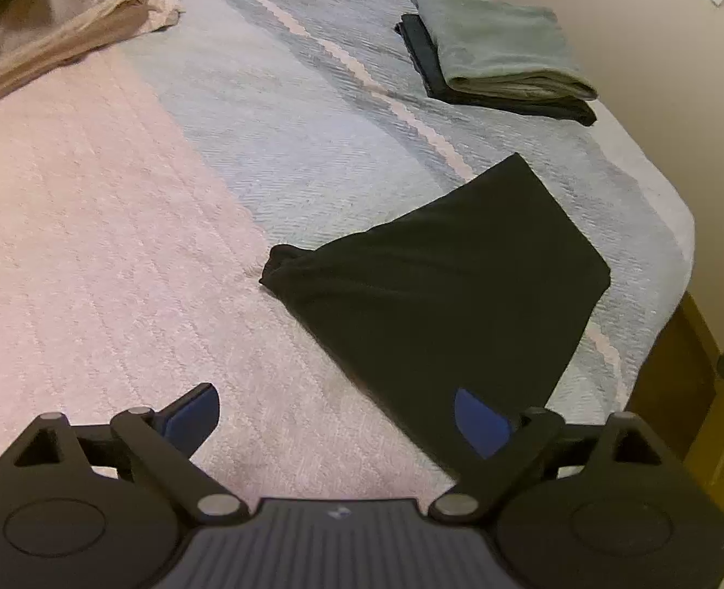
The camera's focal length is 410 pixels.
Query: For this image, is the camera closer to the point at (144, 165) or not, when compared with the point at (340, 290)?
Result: no
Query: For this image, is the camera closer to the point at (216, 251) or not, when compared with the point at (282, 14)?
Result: yes
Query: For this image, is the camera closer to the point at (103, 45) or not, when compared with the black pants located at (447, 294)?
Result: no
